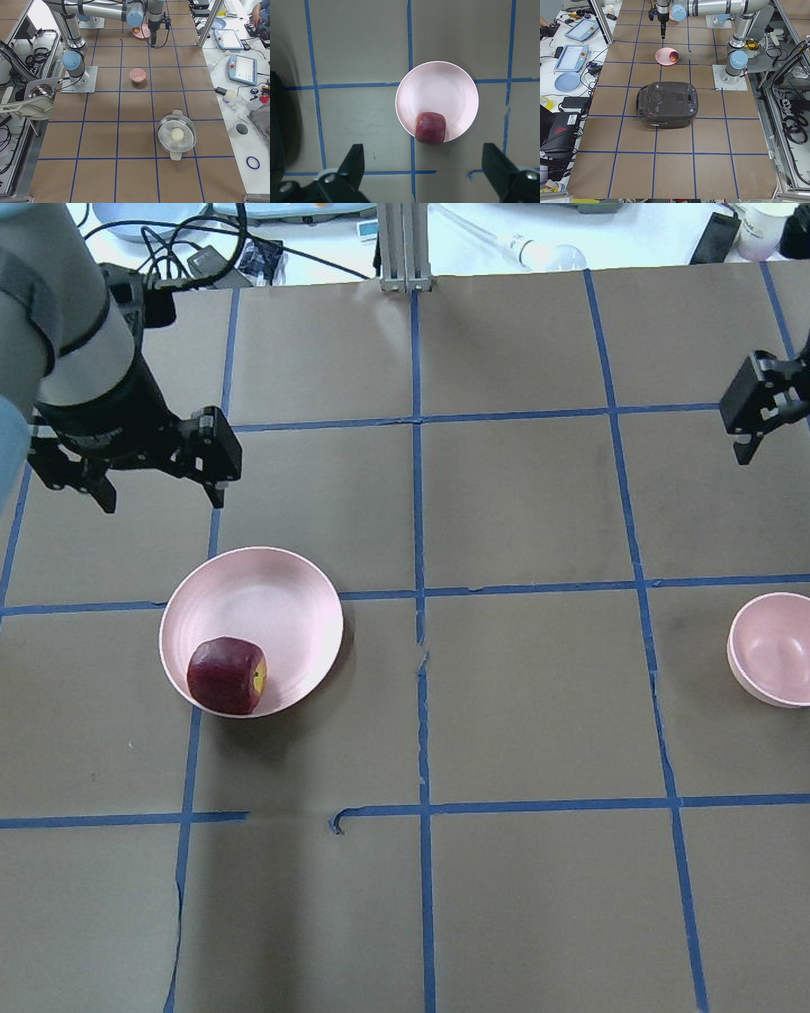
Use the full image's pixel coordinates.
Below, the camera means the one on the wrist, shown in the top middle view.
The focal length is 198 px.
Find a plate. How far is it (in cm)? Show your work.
Location: (438, 90)
Endpoints: (396, 93), (478, 107)
Apparent size = sqrt((478 - 396)**2 + (107 - 93)**2) = 83 px
Real size ~ 19.5 cm
Depth = focal length * real size / apparent size = 198 * 19.5 / 83 = 46.5 cm
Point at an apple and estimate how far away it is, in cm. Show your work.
Location: (430, 128)
Endpoints: (430, 112), (430, 144)
Apparent size = 144 - 112 = 32 px
Real size ~ 7.2 cm
Depth = focal length * real size / apparent size = 198 * 7.2 / 32 = 44.6 cm
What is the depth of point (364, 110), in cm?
49.9
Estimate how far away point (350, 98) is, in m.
0.493
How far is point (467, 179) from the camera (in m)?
0.532
